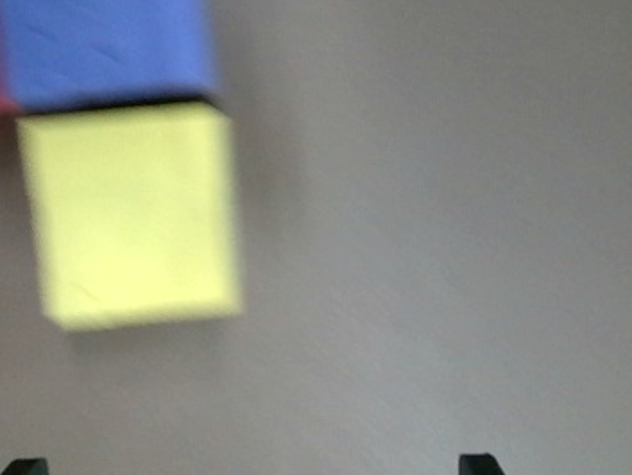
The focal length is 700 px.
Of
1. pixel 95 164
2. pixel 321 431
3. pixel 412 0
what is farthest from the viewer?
pixel 321 431

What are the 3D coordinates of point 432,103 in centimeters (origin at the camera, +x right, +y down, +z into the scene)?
(4.7, -5.5, 28.0)

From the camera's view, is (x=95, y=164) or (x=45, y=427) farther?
(x=45, y=427)

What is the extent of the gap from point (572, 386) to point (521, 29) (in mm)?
153

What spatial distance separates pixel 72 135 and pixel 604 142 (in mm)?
211

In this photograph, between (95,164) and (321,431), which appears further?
(321,431)

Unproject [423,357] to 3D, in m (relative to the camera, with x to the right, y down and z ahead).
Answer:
(0.045, 0.050, 0.295)

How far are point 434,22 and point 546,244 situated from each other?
0.104 m

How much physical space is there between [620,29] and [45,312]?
0.856 ft

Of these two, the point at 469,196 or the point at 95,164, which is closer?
the point at 95,164

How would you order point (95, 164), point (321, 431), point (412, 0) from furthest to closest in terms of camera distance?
point (321, 431), point (412, 0), point (95, 164)

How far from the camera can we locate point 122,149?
0.215 metres

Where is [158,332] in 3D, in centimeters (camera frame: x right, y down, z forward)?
(-6.4, 3.8, 28.3)

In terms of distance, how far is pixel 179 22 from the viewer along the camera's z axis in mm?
210

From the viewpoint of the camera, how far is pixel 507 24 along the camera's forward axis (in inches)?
10.96

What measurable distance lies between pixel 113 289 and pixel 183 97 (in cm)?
6.7

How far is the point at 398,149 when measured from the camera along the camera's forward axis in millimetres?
281

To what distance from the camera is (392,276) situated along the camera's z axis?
0.289m

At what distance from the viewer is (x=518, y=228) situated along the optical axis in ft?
0.955

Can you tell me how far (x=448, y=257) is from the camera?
290 millimetres

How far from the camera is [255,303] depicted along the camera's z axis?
285 mm

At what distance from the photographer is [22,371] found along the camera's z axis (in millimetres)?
279
